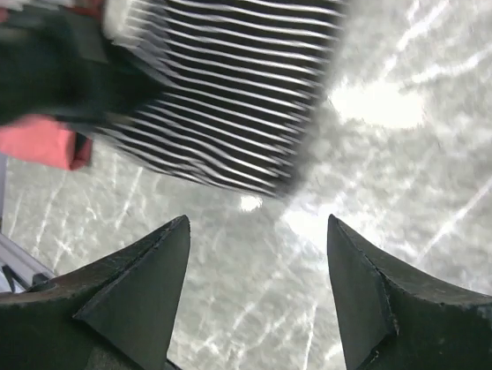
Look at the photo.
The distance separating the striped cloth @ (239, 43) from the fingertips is 22.1 cm.
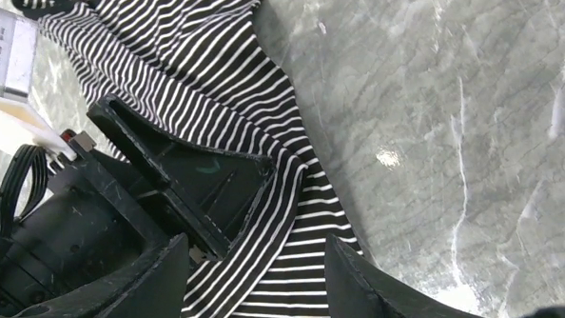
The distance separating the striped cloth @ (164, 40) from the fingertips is 27.6 cm.
